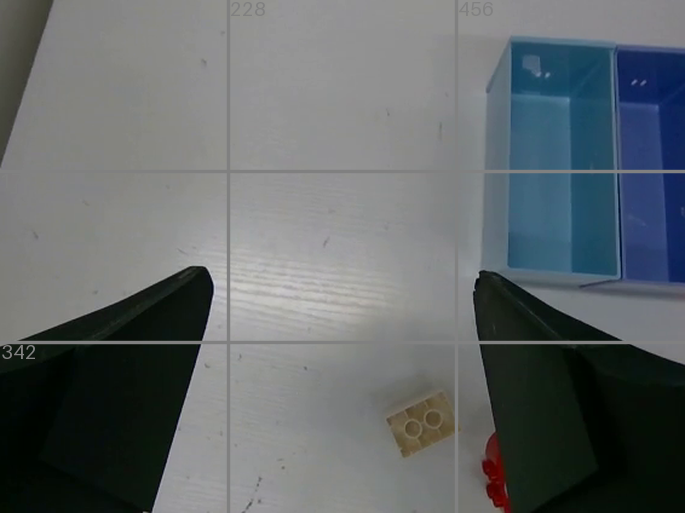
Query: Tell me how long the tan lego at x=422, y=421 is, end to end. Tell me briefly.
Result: It's about 45 mm long.
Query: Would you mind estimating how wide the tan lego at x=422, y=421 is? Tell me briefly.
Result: Approximately 30 mm.
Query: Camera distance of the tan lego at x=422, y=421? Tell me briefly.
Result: Its depth is about 333 mm.
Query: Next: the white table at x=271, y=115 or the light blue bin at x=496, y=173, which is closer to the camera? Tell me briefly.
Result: The light blue bin sits closer.
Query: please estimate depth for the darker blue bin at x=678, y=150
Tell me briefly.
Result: Roughly 365 mm from the viewpoint.
